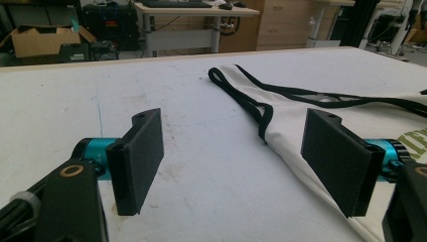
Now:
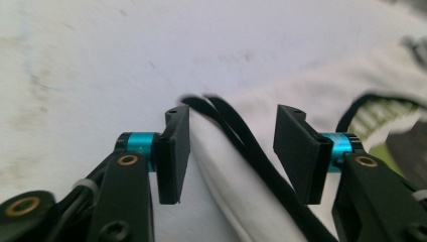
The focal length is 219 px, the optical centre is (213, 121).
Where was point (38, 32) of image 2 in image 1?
[151, 92]
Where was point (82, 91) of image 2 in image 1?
[192, 126]
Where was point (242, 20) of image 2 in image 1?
[287, 79]
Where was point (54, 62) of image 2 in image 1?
[168, 109]
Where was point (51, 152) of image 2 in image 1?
[187, 163]
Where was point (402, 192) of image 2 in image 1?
on the gripper
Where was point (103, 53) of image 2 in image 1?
[197, 103]
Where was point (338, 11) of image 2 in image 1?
[362, 69]
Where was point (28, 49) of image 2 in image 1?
[149, 102]
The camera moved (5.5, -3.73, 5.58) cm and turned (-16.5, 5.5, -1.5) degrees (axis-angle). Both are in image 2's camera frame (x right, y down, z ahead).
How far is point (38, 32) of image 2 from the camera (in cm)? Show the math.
In image 1: (151, 92)
Lens distortion: small
With the camera's turn undone = (151, 92) rotated by (16.5, -5.5, 1.5) degrees = (123, 19)
Parallax in x = 123 − 38 = 85 px
Pixels from centre = 123 − 213 = -90 px
Depth = (focal length × move right − pixels from centre × move ahead) / parallax = (219 × 5.5 − (-90) × 5.58) / 85 = (1204.5 − (-502.2)) / 85 = 1706.7 / 85 = 20.1 cm
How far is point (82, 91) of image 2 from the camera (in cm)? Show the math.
In image 1: (192, 126)
Lens distortion: small
With the camera's turn undone = (192, 126) rotated by (16.5, -5.5, 1.5) degrees = (170, 60)
Parallax in x = 170 − 82 = 88 px
Pixels from centre = 170 − 213 = -43 px
Depth = (focal length × move right − pixels from centre × move ahead) / parallax = (219 × 5.5 − (-43) × 5.58) / 88 = (1204.5 − (-239.94)) / 88 = 1444.44 / 88 = 16.4 cm
